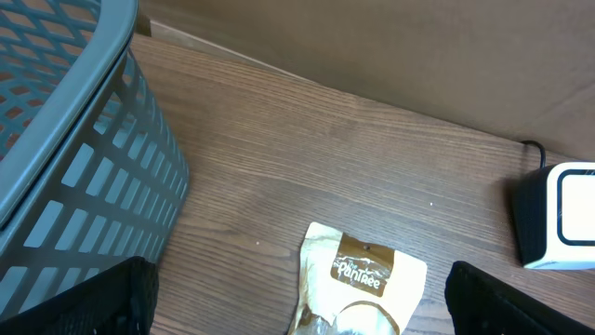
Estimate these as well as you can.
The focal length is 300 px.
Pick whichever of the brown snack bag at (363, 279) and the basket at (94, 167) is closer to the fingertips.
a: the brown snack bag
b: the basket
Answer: b
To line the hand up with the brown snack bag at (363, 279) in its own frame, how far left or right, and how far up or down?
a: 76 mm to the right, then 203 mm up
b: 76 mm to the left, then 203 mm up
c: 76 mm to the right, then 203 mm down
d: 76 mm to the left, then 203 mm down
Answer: c
